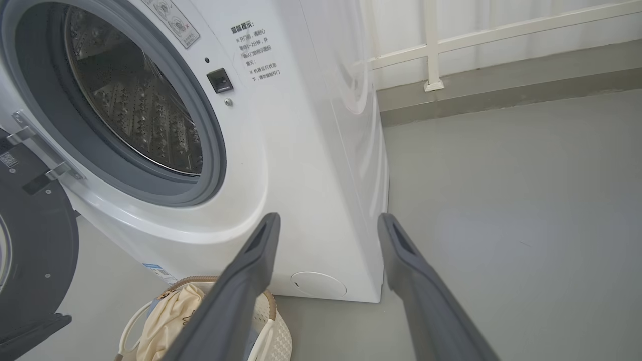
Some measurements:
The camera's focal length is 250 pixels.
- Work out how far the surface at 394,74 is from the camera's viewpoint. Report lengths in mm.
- 946 mm
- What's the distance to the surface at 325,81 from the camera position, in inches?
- 10 in
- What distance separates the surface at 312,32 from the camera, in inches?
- 9 in
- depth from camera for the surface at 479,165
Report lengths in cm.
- 65 cm
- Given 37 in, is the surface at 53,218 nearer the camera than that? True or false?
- true
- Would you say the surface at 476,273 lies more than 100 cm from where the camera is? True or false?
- false
